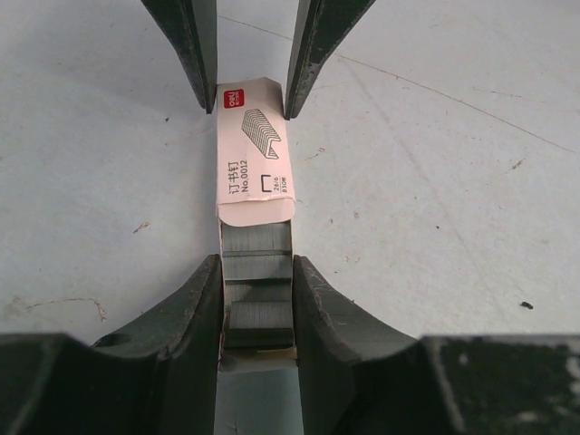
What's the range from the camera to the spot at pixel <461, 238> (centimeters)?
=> 16.3
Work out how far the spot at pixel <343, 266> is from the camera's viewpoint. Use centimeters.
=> 15.6
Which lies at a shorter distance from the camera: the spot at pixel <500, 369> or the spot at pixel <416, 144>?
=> spot at pixel <500, 369>
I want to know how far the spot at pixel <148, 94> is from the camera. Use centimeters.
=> 18.2
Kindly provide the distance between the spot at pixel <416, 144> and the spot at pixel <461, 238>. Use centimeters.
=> 4.6
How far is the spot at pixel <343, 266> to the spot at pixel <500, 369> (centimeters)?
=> 12.3
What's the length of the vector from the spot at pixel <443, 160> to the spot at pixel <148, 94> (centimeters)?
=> 14.0
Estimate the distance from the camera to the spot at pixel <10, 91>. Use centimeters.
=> 18.0
